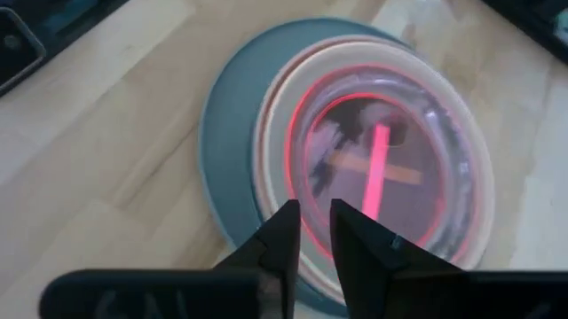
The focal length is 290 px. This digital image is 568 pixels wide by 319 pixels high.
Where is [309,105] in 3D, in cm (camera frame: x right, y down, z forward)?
(1.6, -3.8, 19.2)

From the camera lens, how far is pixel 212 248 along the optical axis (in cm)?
20.2

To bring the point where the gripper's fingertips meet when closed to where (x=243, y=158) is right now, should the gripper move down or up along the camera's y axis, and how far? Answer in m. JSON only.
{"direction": "up", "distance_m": 0.021}

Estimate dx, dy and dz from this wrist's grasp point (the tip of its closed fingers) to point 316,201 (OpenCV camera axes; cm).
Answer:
(1.0, 0.7, 7.6)

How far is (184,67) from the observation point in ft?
0.78

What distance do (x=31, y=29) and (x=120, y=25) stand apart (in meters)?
0.06

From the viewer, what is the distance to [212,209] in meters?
0.20

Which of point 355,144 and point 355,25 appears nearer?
point 355,144

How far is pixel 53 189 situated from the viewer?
0.19 metres

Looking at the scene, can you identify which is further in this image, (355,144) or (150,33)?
(150,33)

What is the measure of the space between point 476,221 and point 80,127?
0.969 ft

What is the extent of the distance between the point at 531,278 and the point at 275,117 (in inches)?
5.98

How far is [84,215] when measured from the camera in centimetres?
18.7

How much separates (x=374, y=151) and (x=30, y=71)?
0.823ft

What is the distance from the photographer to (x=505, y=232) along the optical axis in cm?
27.9

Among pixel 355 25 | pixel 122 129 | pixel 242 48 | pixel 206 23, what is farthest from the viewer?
pixel 355 25

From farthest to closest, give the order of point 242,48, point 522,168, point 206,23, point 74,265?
1. point 522,168
2. point 206,23
3. point 242,48
4. point 74,265

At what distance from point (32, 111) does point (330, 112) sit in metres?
0.21

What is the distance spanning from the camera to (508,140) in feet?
1.05

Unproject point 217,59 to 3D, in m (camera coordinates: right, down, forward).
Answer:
(-0.058, -0.089, 0.249)

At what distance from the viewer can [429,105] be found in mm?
229

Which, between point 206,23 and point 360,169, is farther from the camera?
point 206,23

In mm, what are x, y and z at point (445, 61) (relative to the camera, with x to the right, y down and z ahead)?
(186, -117, 330)

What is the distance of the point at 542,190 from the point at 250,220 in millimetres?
324

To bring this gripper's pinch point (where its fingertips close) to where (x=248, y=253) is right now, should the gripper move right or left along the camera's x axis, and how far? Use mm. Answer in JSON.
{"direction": "left", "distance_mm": 19}

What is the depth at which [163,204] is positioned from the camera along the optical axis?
0.20 metres

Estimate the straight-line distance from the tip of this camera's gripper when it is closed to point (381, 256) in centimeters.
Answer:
4.7
